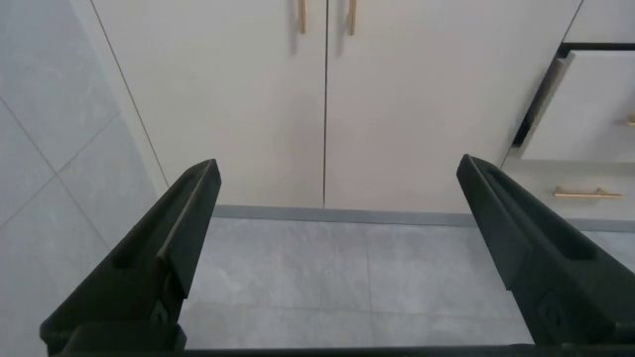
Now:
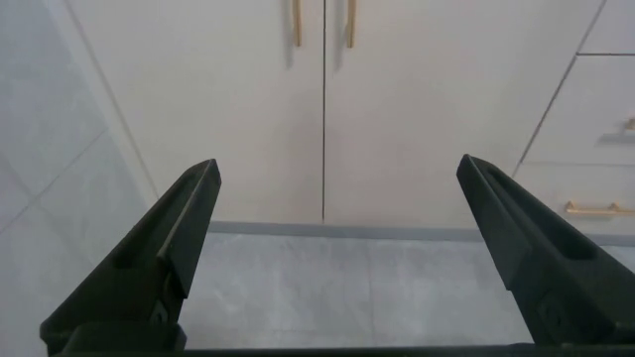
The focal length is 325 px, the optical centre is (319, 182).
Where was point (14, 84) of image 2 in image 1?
[40, 65]
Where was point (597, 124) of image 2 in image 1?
[583, 110]
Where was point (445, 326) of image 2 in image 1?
[440, 305]
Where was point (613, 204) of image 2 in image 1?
[599, 188]
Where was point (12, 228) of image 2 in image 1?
[37, 199]
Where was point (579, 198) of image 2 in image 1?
[568, 183]
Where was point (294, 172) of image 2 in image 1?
[297, 155]
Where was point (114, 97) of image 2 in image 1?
[128, 82]
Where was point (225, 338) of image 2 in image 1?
[230, 314]
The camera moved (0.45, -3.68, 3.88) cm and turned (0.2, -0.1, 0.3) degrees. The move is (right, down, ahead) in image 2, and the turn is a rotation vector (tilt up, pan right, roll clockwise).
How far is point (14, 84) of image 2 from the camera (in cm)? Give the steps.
Match in image 1: (40, 65)
Lens distortion: too large to triangulate
Estimated depth ≈ 46.6 cm
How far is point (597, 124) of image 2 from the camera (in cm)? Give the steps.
Match in image 1: (583, 110)
Lens distortion: small
With the camera's turn undone = (583, 110) rotated by (-0.2, 0.1, -0.3) degrees = (583, 110)
Parallax in x = 583 - 597 = -14 px
Pixels from centre = 583 - 319 = 264 px
Depth = (focal length * move right - pixels from centre * move ahead) / parallax = (325 * 0.45 - 264 * 3.88) / (-14) = (146.25 - 1024.32) / (-14) = -878.07 / (-14) = 62.7 cm
